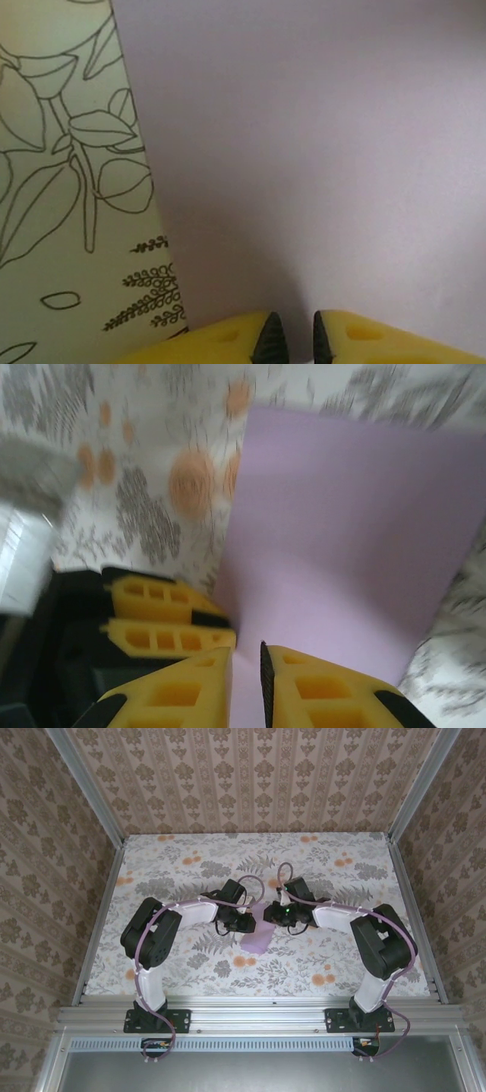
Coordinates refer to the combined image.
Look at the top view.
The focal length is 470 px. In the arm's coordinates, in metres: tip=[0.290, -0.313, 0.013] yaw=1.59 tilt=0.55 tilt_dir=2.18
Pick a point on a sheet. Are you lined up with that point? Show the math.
Sheet: at (352, 109)
Spot straight below the gripper: (291, 329)
Gap right in the image ≈ 0.013 m
Gap up in the image ≈ 0.043 m
Image right, in the arm's axes = (cos(yaw), sin(yaw)) = (cos(1.59), sin(1.59)) = (-0.019, 1.000)
Image up, in the arm's axes = (-sin(yaw), cos(yaw)) = (-1.000, -0.019)
Move = gap right × image right + gap up × image up = 0.013 × (-0.019, 1.000) + 0.043 × (-1.000, -0.019) = (-0.043, 0.012) m
Target = tip + move = (0.290, -0.313) + (-0.043, 0.012) = (0.247, -0.301) m
Distance to move = √((-0.043)² + 0.012²) = 0.045 m
Lined up (within 0.02 m)? 0.045 ≥ 0.02, so no
